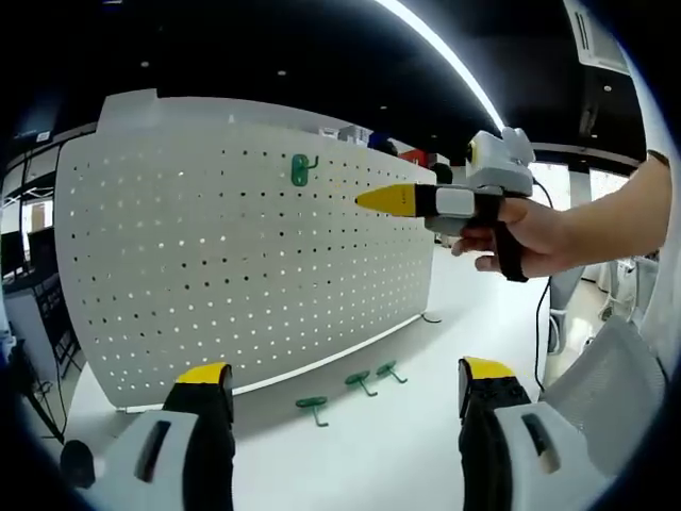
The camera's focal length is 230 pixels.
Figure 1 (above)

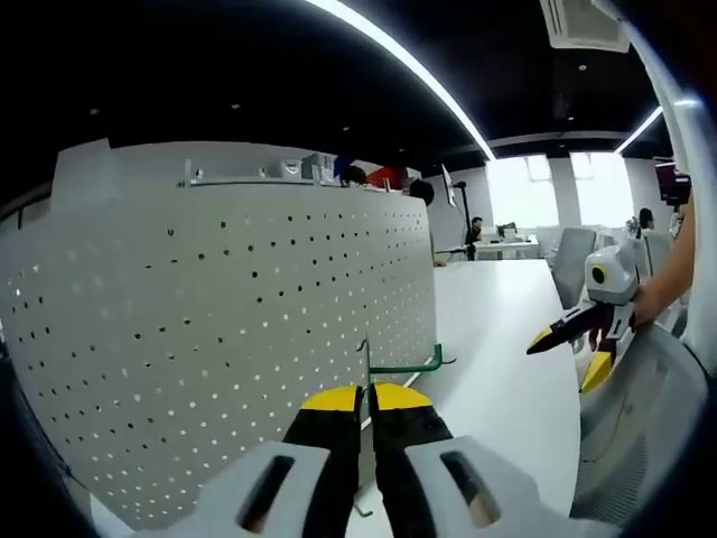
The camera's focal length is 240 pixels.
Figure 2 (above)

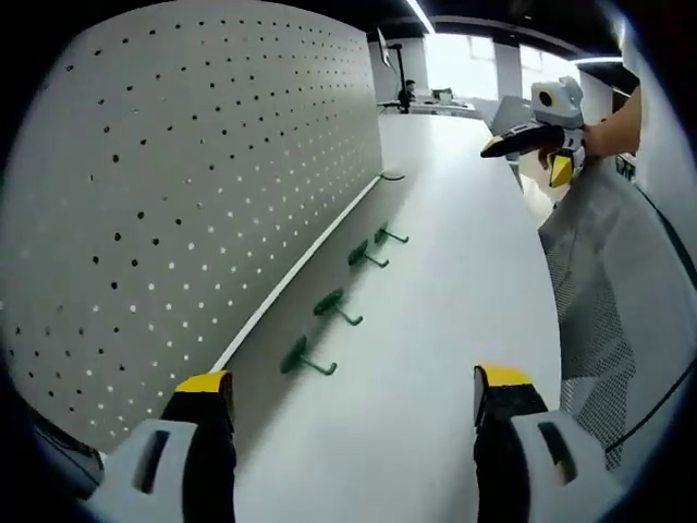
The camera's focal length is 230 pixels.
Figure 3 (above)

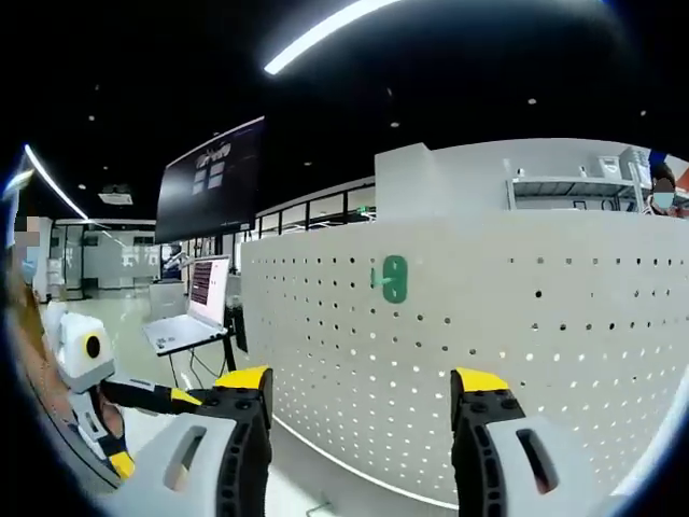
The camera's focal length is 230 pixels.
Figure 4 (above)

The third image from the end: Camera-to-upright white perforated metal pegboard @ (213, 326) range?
0.181 m
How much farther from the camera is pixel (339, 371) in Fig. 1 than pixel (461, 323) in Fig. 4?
0.180 m
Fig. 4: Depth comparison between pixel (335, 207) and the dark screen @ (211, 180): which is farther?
pixel (335, 207)
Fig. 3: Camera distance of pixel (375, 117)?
0.438 m
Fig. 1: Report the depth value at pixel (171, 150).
0.173 m
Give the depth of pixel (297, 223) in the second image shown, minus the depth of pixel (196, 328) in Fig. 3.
0.071 m
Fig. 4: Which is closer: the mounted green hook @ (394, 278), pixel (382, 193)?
the mounted green hook @ (394, 278)
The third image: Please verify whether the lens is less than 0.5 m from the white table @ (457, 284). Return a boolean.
true
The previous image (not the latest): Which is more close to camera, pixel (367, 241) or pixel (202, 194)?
pixel (202, 194)
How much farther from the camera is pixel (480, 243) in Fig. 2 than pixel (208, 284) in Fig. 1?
3.228 m
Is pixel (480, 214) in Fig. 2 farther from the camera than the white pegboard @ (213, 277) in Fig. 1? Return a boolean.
true
